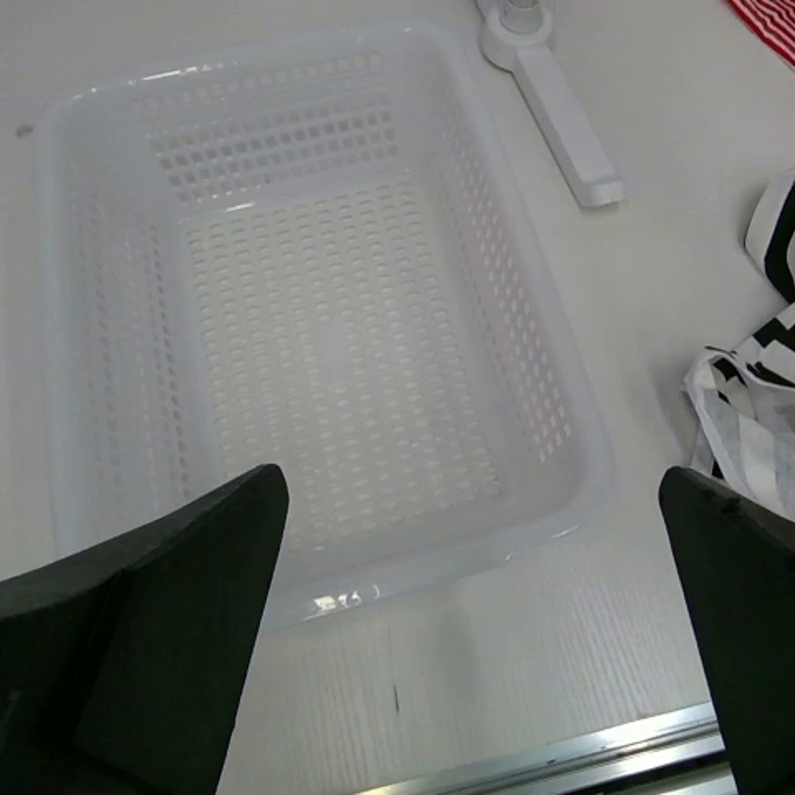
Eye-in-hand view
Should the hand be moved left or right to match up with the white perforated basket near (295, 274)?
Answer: left
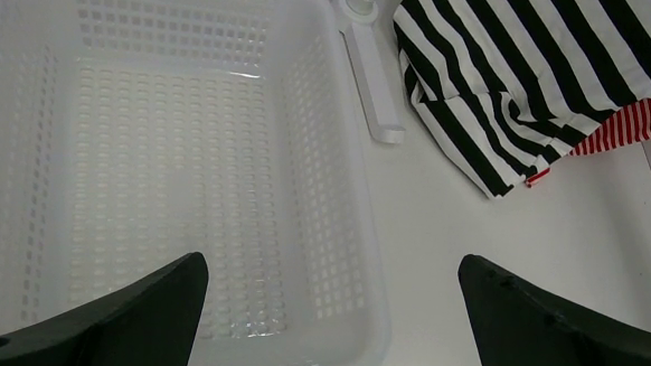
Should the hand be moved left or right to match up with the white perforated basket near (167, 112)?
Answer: left
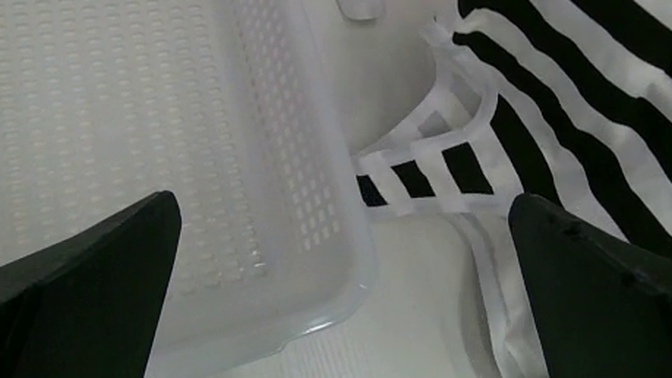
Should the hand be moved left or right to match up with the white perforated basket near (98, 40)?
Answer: left
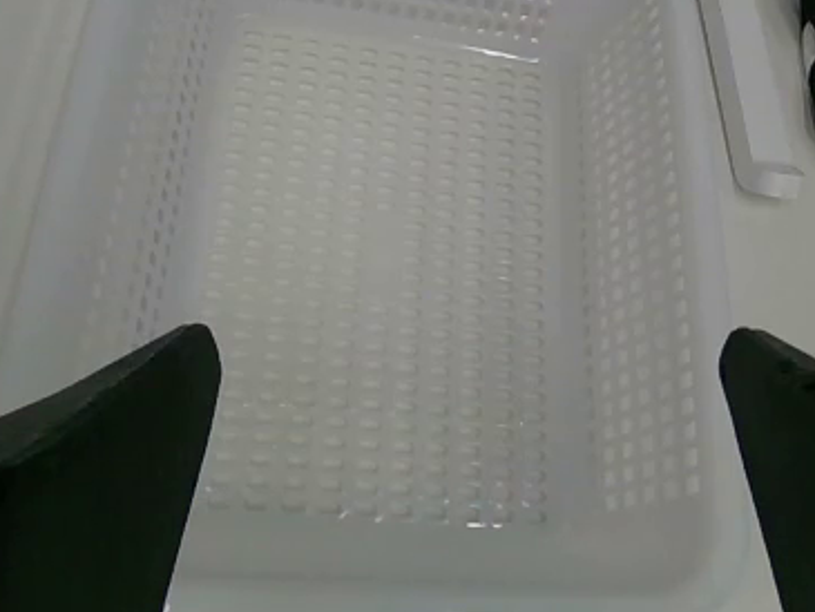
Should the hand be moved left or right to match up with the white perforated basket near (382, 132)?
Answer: left
